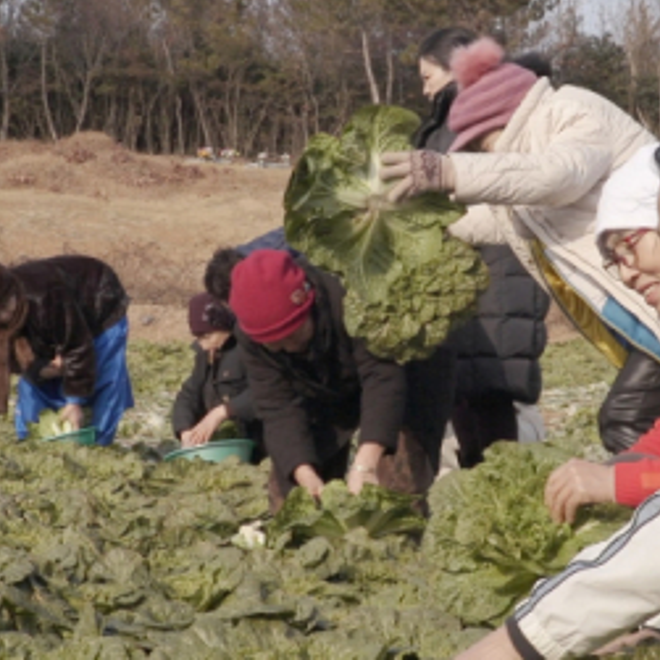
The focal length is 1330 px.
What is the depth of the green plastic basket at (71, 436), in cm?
726.4
